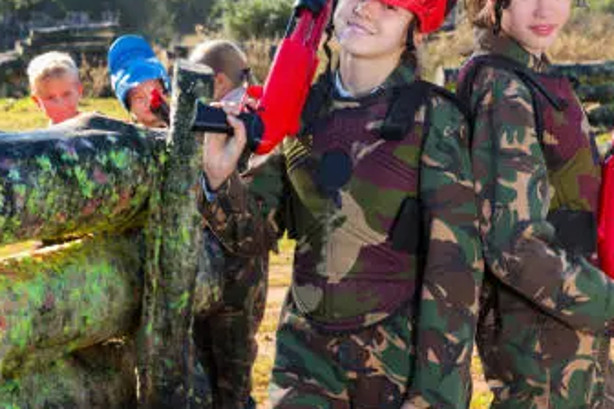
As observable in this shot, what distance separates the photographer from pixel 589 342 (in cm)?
310

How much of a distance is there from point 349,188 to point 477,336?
60cm

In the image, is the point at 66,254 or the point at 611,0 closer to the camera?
the point at 66,254

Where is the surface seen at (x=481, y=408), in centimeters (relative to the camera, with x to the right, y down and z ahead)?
(74, 86, 557)

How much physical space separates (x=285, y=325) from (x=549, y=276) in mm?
600

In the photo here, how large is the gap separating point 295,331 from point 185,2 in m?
52.2

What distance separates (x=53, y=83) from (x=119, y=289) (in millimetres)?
1106

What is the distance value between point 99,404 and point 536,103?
198 centimetres

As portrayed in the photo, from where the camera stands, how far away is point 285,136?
3003 millimetres

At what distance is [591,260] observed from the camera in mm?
3165

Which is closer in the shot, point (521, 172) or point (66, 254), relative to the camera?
point (521, 172)

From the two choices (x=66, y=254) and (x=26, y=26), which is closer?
(x=66, y=254)

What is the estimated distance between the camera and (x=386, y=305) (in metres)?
2.88

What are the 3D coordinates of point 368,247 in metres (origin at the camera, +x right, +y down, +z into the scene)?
(0.13, 0.09, 2.89)

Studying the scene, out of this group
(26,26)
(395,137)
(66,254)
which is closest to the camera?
(395,137)

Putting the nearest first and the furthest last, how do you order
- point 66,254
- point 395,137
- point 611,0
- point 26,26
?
point 395,137
point 66,254
point 26,26
point 611,0

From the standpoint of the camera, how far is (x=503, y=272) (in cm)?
293

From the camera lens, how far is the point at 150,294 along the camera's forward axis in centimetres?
430

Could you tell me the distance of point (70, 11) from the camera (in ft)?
129

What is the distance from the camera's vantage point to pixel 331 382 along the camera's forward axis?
2.88 metres

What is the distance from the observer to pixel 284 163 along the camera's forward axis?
3.05 meters

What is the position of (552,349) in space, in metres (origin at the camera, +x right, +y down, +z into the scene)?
(0.57, 0.34, 3.07)

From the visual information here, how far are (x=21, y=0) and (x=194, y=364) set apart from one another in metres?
42.6
